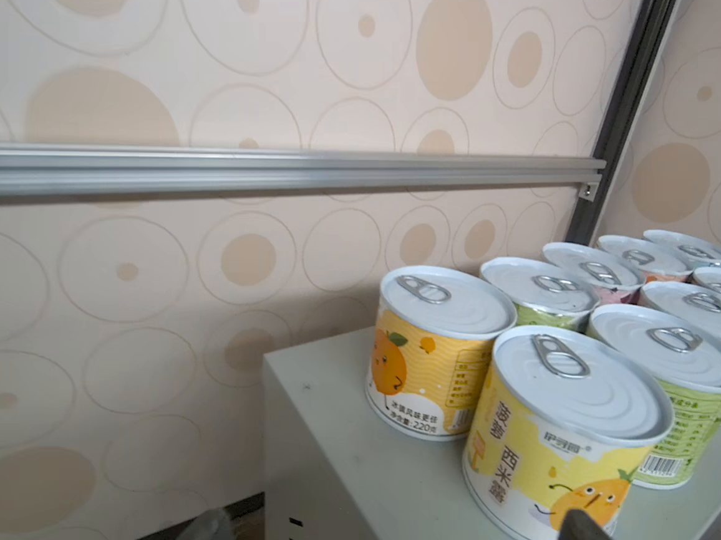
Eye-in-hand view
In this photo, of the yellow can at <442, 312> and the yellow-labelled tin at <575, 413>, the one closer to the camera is the yellow-labelled tin.
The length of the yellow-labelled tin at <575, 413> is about 9.5 centimeters.
